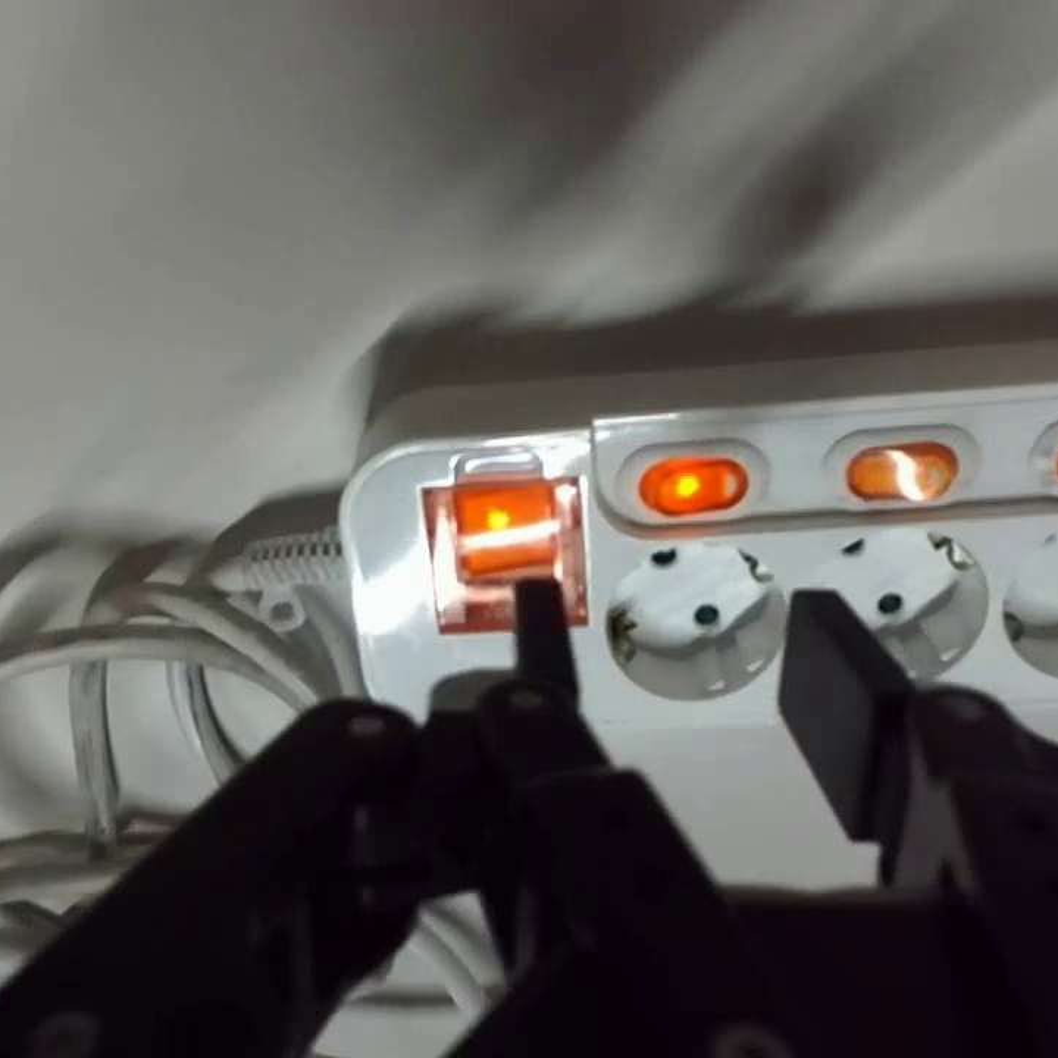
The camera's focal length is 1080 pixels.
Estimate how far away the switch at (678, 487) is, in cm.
22.6
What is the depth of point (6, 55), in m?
0.228
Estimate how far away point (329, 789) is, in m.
0.108
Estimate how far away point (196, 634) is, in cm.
25.9
